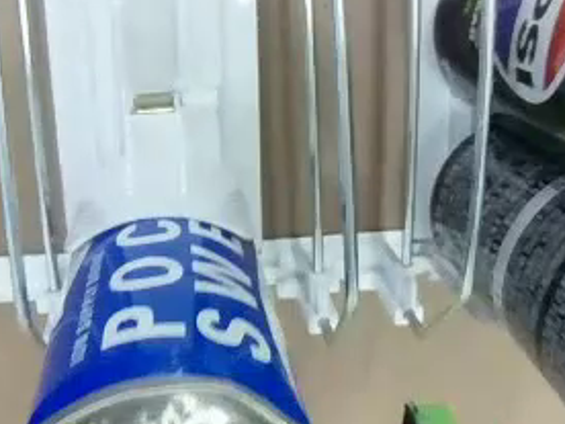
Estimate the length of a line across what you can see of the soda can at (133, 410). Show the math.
Actual span ≈ 4.3 cm
Edges: (31, 418), (296, 398)
Apparent span = √((296 - 31)² + (418 - 398)²) = 266 px
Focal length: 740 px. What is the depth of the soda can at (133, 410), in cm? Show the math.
Depth = focal length × actual span / apparent span = 740 × 4.3 / 266 = 12.0 cm
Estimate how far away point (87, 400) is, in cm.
11.0
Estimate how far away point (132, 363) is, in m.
0.114
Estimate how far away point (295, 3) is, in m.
0.224
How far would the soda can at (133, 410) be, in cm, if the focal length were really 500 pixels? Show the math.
Depth = focal length × actual span / apparent span = 500 × 4.3 / 266 = 8.1 cm
